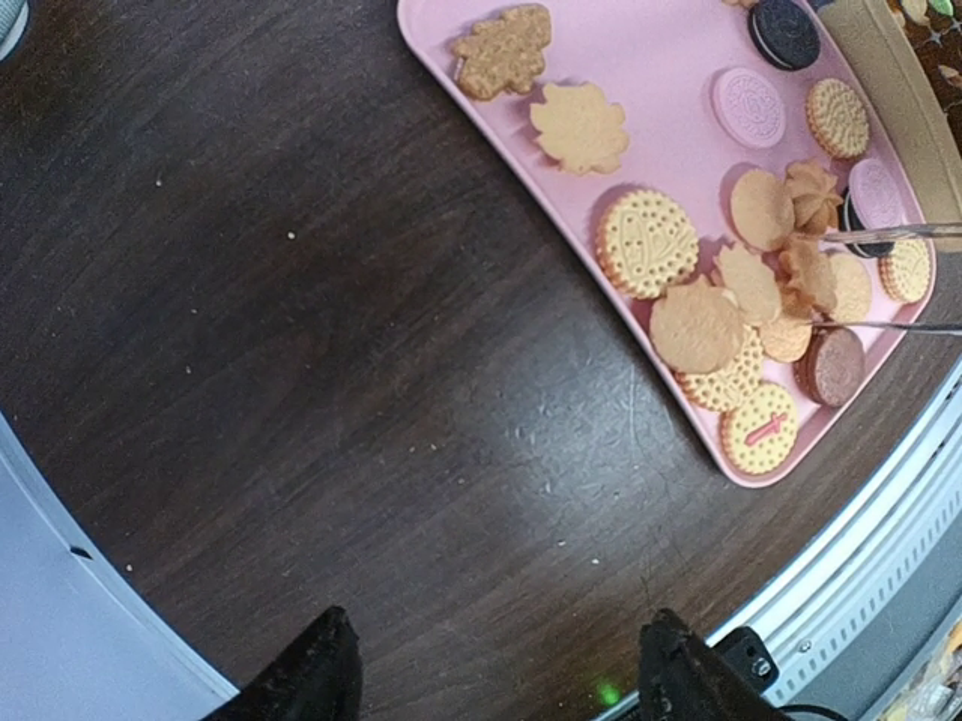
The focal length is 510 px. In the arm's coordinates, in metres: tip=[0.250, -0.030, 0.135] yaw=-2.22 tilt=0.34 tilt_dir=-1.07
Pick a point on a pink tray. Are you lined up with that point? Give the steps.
Pink tray: at (632, 90)
Spot straight below the gripper: (457, 461)
Gap right in the picture ≈ 0.079 m
Gap up in the picture ≈ 0.172 m
Picture right, in the arm's axes = (cos(yaw), sin(yaw)) = (cos(-2.22), sin(-2.22)) = (-0.605, -0.797)
Picture up, in the arm's axes = (-sin(yaw), cos(yaw)) = (0.797, -0.605)
Move = gap right * picture right + gap up * picture up = 0.079 * (-0.605, -0.797) + 0.172 * (0.797, -0.605) = (0.089, -0.167) m
Target = tip + move = (0.250, -0.030) + (0.089, -0.167) = (0.339, -0.197) m
Distance to move = sqrt(0.089^2 + (-0.167)^2) = 0.189 m
Lined up (within 0.02 m)? 0.189 >= 0.02, so no
